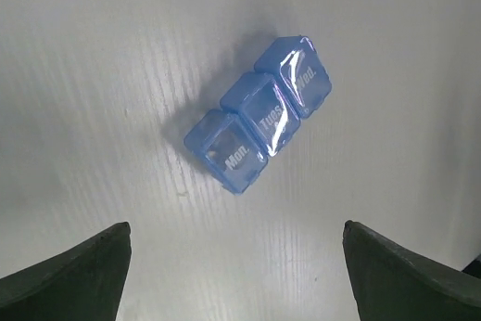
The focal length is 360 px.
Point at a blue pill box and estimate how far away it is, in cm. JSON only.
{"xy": [290, 59], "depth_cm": 18.4}
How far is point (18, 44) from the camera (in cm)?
13.5
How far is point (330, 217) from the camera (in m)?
0.29
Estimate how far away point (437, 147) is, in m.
0.36
